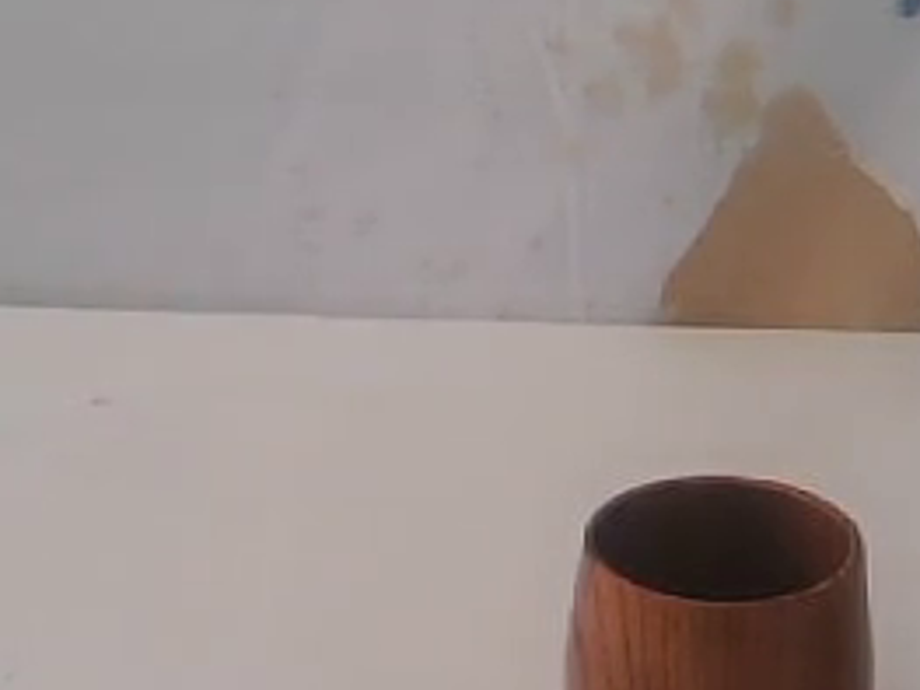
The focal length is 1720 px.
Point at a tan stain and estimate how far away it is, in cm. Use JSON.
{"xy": [806, 239], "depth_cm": 68.3}
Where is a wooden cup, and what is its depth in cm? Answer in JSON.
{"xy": [718, 642], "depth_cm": 39.3}
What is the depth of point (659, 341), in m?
0.711
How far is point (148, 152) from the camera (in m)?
0.705
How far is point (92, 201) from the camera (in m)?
0.719
